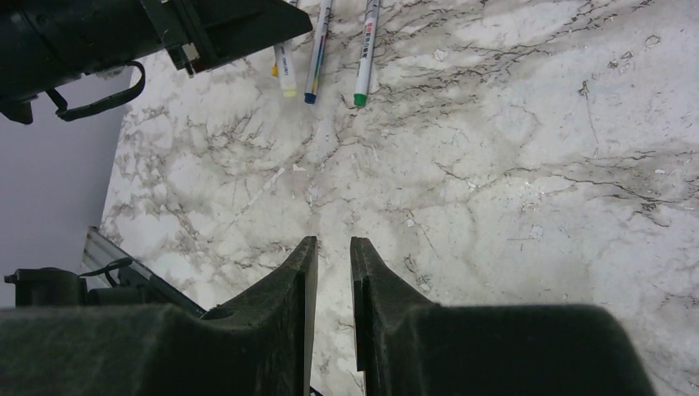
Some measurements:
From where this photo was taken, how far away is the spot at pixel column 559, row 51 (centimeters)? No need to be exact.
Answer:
21 centimeters
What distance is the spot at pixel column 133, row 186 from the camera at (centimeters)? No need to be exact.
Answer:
57 centimeters
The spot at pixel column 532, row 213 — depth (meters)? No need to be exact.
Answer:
0.21 meters
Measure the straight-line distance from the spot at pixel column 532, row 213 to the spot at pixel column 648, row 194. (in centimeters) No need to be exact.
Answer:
5 centimeters
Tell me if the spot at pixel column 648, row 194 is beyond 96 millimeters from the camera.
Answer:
Yep
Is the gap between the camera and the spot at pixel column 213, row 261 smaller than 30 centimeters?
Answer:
Nope
